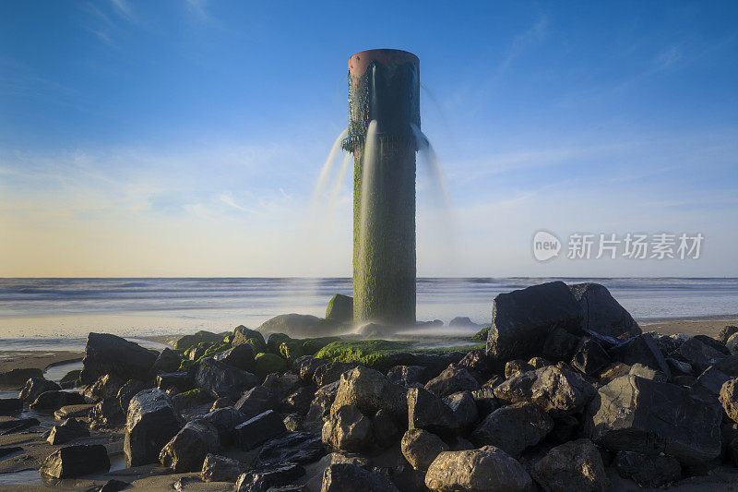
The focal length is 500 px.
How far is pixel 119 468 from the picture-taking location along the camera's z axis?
3920 millimetres

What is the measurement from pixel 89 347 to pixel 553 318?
5768mm

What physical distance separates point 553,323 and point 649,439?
5.37ft

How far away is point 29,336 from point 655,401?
1471 centimetres

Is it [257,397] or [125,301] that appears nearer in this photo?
[257,397]

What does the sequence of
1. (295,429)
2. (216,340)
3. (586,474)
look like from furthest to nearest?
(216,340), (295,429), (586,474)

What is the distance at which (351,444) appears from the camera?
3.45m

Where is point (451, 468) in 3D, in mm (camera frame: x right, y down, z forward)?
(471, 1268, 2855)

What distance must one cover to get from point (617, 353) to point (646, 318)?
13.8 metres

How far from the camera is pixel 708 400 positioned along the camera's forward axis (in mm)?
3506

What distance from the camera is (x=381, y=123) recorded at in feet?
24.4

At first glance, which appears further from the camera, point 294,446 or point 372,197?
point 372,197

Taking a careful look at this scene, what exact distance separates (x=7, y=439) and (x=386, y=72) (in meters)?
6.34

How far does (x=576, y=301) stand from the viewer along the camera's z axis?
4910 millimetres

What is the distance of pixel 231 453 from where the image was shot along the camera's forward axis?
3.95 meters

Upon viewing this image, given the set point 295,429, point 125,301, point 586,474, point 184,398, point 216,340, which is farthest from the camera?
point 125,301

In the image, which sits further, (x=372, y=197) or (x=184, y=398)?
(x=372, y=197)

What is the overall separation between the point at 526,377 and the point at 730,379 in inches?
60.6

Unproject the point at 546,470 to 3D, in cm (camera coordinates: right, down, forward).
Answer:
(107, 135, 301)

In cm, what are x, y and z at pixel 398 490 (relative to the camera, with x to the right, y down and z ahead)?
(18, 146, 300)

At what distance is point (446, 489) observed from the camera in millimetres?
2848

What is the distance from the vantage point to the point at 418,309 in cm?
2064

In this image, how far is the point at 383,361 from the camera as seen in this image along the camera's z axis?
507cm
